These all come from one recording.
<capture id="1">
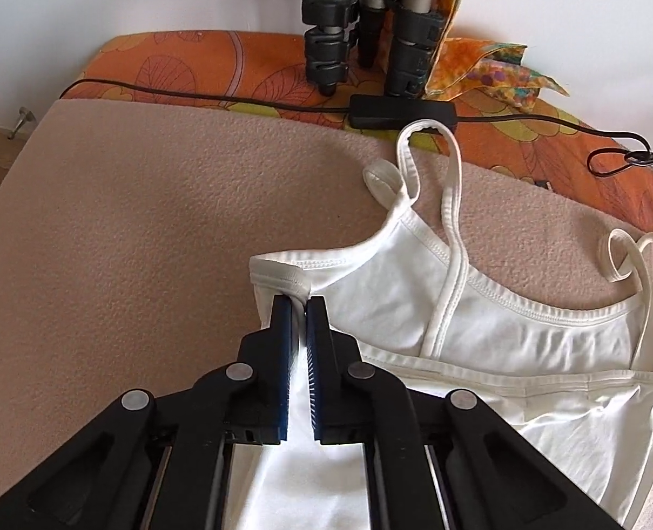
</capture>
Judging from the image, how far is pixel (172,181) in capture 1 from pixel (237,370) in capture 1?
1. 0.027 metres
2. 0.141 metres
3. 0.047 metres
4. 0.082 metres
2.
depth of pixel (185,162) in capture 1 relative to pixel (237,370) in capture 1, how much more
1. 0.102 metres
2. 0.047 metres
1.
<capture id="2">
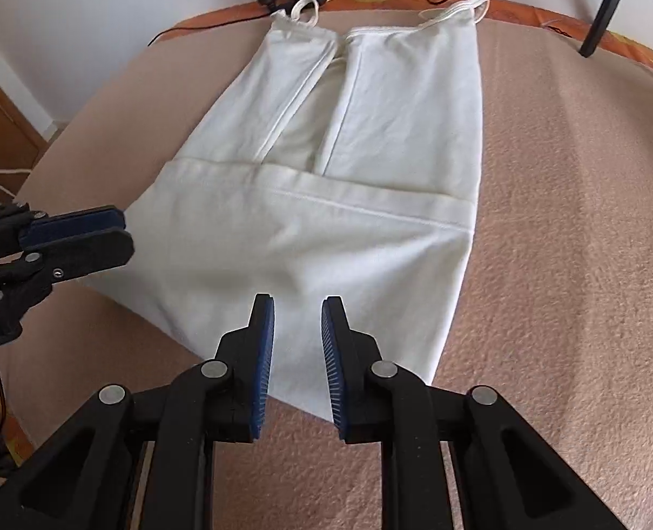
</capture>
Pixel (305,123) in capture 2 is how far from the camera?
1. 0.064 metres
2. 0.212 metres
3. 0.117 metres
2.
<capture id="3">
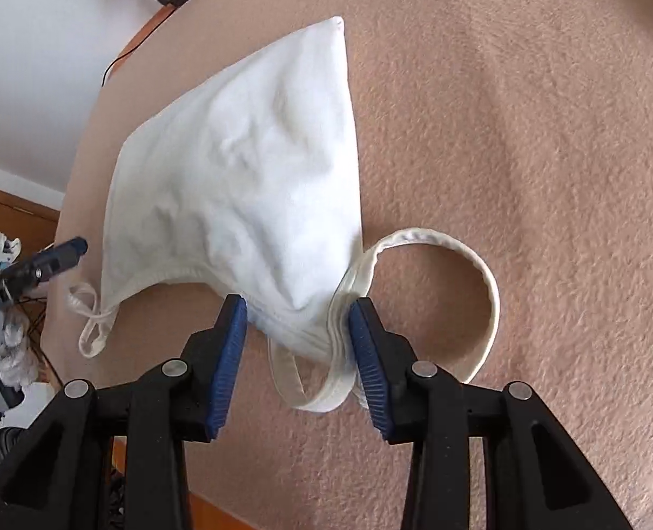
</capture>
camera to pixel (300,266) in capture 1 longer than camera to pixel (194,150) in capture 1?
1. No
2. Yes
1.
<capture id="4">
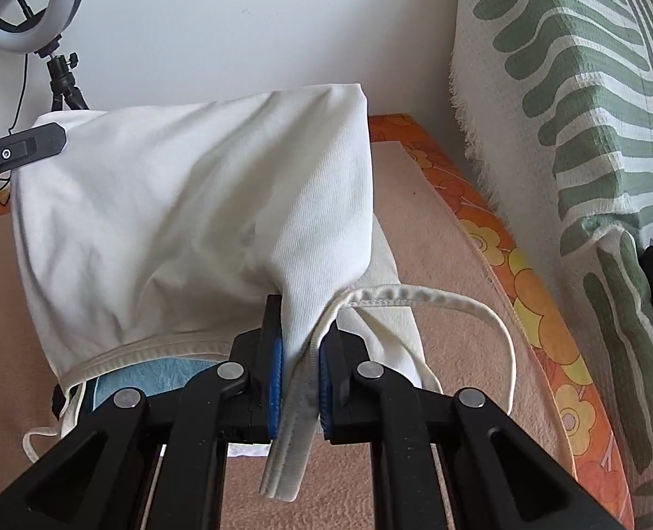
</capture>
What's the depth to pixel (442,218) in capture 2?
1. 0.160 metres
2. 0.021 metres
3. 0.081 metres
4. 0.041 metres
1.
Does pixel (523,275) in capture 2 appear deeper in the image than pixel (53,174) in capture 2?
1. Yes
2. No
2.
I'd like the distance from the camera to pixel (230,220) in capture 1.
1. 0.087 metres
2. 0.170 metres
2.
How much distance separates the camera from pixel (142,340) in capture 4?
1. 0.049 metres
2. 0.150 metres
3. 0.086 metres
2.
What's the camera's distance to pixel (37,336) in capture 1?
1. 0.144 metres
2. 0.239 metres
1.
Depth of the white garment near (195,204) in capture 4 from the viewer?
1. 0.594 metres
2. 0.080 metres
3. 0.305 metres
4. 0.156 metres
4.
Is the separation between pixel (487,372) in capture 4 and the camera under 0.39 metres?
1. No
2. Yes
2.
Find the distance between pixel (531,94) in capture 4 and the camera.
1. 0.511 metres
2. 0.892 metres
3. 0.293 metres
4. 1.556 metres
3.
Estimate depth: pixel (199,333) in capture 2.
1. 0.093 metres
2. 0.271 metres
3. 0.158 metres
3.
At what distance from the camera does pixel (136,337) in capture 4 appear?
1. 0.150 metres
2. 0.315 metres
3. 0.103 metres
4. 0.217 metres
1.
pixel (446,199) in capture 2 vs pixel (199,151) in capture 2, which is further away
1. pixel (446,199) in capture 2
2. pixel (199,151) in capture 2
2.
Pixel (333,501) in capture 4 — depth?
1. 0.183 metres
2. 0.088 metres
1.
